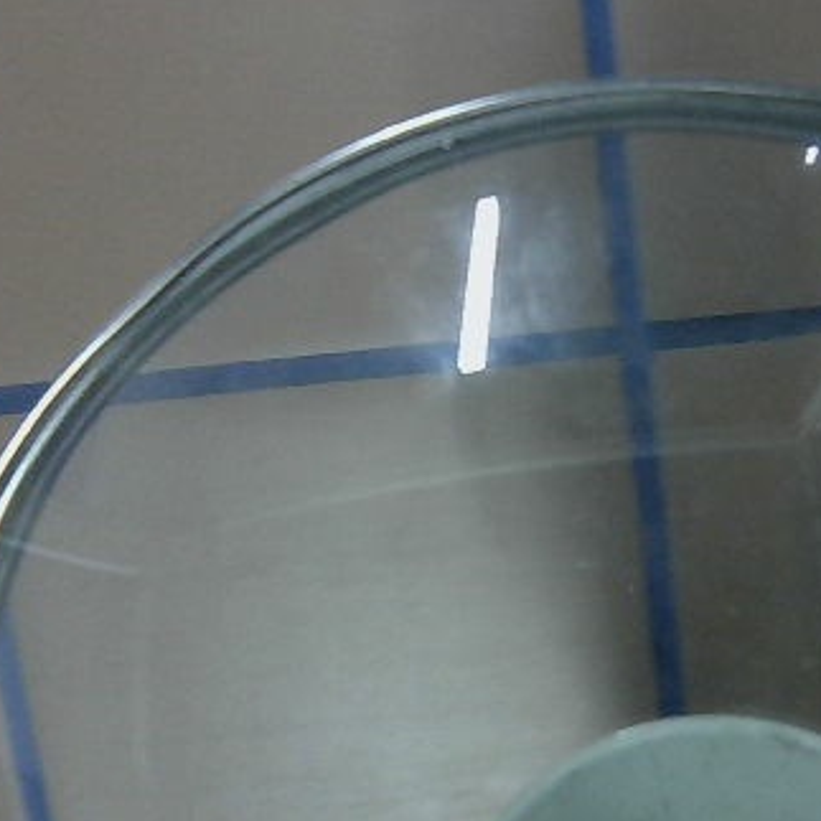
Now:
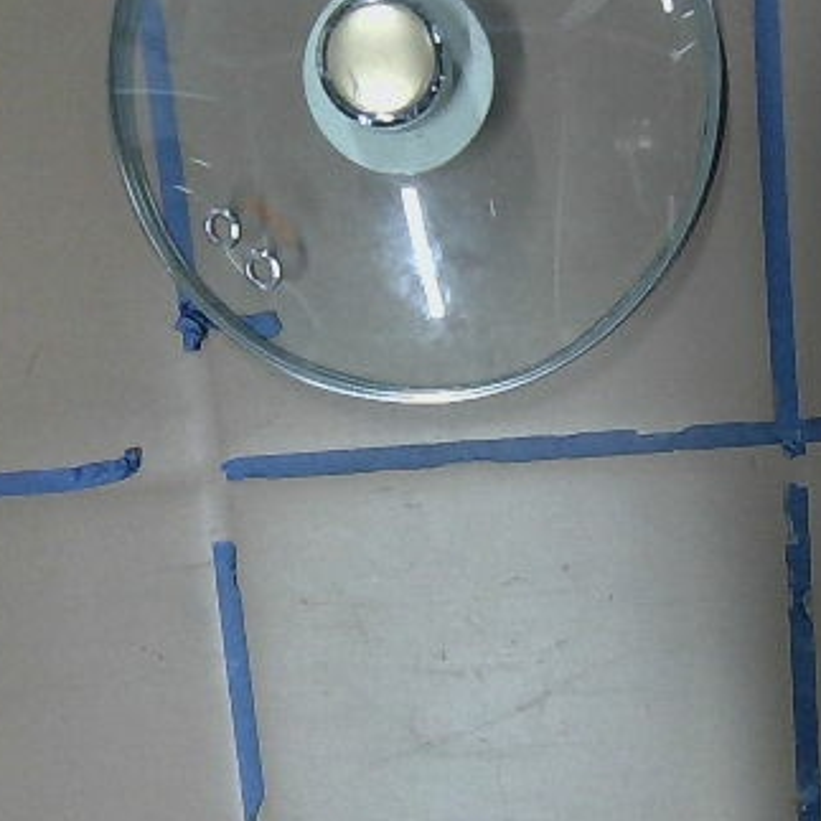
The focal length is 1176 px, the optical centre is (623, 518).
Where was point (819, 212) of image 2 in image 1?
hidden
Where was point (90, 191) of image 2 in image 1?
out of view
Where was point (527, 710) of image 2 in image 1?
out of view
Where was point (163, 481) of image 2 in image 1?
out of view
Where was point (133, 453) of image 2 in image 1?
out of view
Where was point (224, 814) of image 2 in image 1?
out of view
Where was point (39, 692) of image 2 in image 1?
out of view
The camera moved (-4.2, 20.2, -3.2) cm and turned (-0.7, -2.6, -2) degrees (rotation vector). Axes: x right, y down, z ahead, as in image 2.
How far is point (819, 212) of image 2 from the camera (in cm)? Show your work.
In image 1: hidden, so can't triangulate
Estimated depth ≈ 46.7 cm
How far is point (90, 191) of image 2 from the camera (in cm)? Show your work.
In image 1: out of view, so can't triangulate
Estimated depth ≈ 47.6 cm
